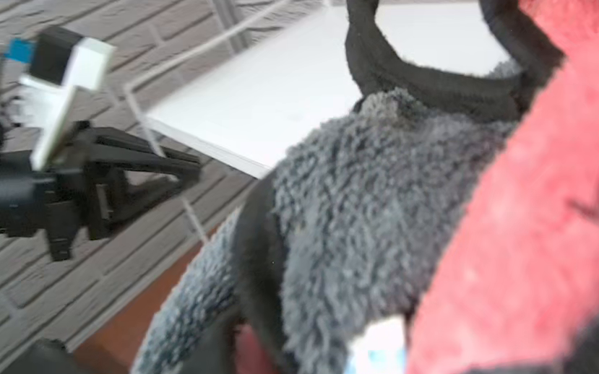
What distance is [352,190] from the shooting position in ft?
0.222

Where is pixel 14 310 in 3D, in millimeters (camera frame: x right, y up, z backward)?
(-420, -165, -844)

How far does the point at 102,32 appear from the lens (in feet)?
2.689

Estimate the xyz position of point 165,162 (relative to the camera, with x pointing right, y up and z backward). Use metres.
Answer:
(-0.099, 0.020, -0.390)

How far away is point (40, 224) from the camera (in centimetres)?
37.6

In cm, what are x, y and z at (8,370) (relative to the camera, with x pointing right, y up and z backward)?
(-36.8, -21.2, -73.6)

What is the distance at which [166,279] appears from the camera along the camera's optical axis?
86.8cm

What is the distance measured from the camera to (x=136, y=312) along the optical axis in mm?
826

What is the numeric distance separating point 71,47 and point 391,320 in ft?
1.111

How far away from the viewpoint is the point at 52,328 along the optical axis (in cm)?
88.5

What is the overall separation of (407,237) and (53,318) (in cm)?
92.9

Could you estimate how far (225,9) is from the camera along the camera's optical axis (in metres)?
0.939

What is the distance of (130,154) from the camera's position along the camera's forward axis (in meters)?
0.384

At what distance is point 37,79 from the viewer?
1.132ft

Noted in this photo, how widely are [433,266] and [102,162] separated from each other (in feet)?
1.160
